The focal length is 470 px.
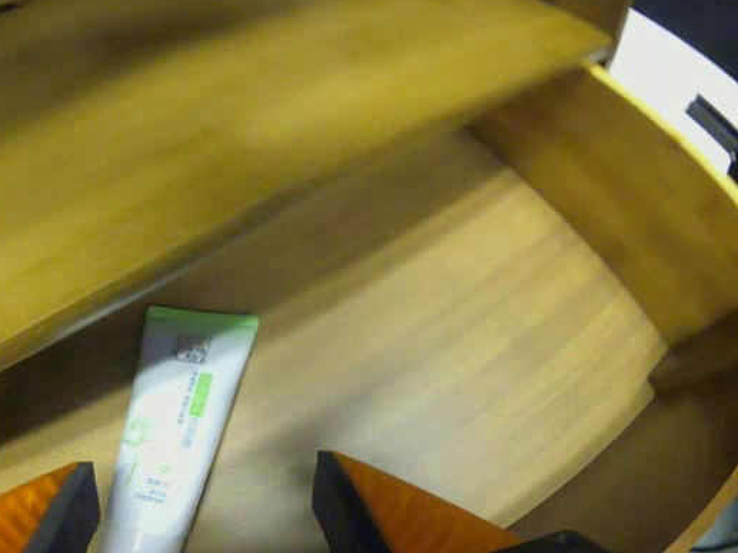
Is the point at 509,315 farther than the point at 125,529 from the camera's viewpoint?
Yes

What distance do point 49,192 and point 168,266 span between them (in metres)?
0.055

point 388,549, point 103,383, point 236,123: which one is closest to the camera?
point 388,549

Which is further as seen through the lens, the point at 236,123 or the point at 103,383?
the point at 103,383

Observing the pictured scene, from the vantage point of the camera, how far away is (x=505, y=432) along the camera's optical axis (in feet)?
0.657

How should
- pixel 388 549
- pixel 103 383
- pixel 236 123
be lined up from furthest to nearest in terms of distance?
pixel 103 383
pixel 236 123
pixel 388 549

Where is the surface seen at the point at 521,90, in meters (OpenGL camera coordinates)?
(0.065, 0.079, -0.162)

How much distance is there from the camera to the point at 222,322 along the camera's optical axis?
0.633ft

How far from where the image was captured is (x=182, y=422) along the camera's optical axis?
172 mm

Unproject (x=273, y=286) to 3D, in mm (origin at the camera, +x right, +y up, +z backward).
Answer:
(-43, -5, -208)

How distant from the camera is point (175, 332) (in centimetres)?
18.7

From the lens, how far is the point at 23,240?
10.7cm

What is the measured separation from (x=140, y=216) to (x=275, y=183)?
38mm

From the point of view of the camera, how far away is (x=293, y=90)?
145mm

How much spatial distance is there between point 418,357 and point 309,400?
0.170 feet

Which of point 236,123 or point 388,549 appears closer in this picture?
point 388,549

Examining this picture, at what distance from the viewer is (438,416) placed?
7.79 inches

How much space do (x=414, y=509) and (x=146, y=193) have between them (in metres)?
0.125

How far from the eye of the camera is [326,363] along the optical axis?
199 millimetres

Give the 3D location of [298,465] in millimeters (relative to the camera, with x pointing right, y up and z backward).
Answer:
(-25, -92, -184)

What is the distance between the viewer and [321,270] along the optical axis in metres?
0.213

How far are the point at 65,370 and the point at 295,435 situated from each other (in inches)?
4.48

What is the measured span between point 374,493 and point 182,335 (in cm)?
11.5
